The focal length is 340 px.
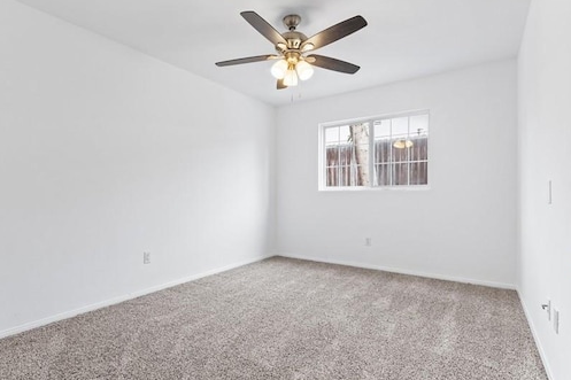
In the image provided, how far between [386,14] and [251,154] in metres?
2.65

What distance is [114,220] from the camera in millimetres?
3000

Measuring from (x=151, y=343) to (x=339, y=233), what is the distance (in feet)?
9.83

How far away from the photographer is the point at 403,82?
4.20 metres

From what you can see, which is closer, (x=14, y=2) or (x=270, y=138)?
(x=14, y=2)

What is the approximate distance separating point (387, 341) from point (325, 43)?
2097 millimetres

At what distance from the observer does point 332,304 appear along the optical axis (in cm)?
305

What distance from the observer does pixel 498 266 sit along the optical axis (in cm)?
367

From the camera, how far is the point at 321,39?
2.35m

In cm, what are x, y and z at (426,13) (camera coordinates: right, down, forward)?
(108, -136, 261)

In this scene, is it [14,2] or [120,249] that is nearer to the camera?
[14,2]

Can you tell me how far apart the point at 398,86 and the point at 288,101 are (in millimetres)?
1562

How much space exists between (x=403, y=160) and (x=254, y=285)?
242 cm

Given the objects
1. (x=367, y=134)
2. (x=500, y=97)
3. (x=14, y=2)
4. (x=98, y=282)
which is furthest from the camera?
(x=367, y=134)

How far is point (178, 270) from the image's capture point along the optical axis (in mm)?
3671

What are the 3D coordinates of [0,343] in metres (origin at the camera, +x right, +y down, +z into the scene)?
(-1.88, 1.01, 2.17)

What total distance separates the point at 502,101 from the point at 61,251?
439 cm

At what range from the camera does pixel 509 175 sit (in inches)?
142

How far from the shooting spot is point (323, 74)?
12.8 feet

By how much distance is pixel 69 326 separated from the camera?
2.47 m

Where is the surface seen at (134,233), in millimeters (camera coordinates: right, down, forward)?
(-1445, 416, 3188)

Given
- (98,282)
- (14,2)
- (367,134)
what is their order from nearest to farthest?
(14,2), (98,282), (367,134)

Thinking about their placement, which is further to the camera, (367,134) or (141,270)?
(367,134)
